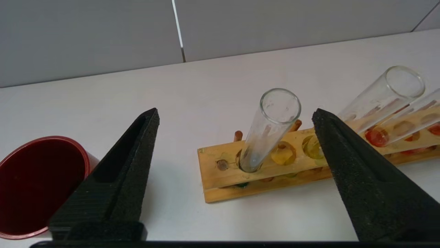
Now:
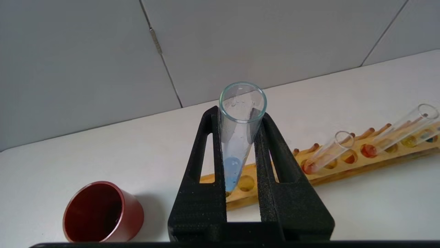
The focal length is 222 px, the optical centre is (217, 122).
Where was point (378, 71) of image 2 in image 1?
[430, 40]
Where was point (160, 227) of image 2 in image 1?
[143, 213]
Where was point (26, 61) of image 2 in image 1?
out of view
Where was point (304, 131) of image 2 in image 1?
[341, 102]
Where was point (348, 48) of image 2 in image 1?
[406, 0]
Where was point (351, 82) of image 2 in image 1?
[397, 50]
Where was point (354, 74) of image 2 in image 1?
[401, 42]
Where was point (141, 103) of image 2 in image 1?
[130, 47]
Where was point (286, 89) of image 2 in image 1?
[317, 52]
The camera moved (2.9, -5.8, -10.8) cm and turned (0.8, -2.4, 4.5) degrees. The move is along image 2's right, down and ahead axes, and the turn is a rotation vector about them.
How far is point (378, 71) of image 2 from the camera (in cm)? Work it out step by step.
In image 1: (430, 40)
Lens distortion: small
With the camera's turn undone = (430, 40) rotated by (-0.8, 2.4, -4.5) degrees = (440, 23)
Disparity in x = 440 - 378 = 62 px
Pixels from centre = 440 - 217 = 223 px
Depth = (focal length * move right - pixels from centre * move ahead) / disparity = (222 * 2.9 - 223 * (-10.8)) / 62 = (643.8 - (-2408.4)) / 62 = 3052.2 / 62 = 49.2 cm
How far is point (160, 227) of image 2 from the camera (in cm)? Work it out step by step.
In image 1: (143, 213)
Lens distortion: small
With the camera's turn undone = (143, 213) rotated by (-0.8, 2.4, -4.5) degrees = (160, 221)
Disparity in y = 221 - 227 = -6 px, too small to triangulate
Depth by eye ~ 36.5 cm
